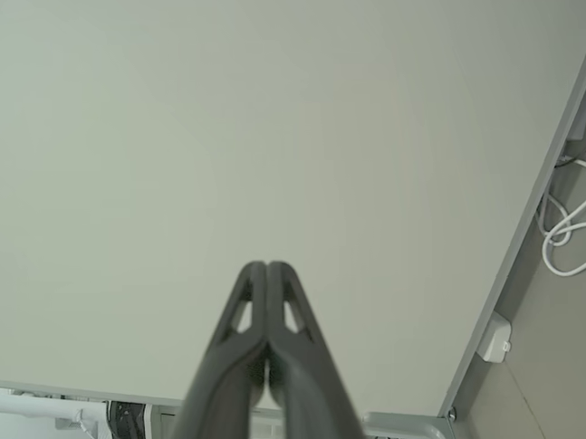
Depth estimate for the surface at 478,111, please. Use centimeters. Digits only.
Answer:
71.0
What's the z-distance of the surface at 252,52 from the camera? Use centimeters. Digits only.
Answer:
66.2
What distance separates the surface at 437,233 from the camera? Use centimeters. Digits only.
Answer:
80.2
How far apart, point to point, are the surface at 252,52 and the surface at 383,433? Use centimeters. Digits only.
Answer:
85.6
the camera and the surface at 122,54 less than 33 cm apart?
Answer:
no
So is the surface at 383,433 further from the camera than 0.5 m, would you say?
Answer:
yes
